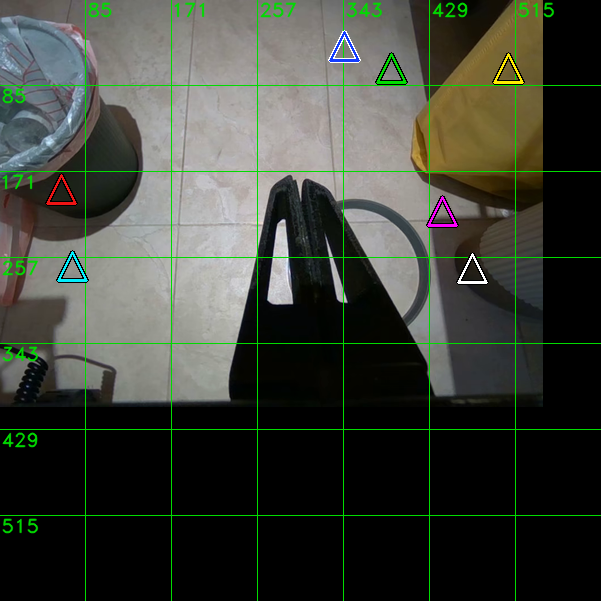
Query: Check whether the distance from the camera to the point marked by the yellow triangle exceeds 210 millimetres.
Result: yes
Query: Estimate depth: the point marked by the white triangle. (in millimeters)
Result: 619
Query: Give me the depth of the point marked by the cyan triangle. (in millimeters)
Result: 684
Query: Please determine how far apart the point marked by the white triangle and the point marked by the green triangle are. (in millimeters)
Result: 453
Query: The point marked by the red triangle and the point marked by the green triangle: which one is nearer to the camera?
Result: point marked by the red triangle
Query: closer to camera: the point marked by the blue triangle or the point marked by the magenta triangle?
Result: point marked by the magenta triangle
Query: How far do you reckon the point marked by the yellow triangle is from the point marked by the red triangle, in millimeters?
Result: 678
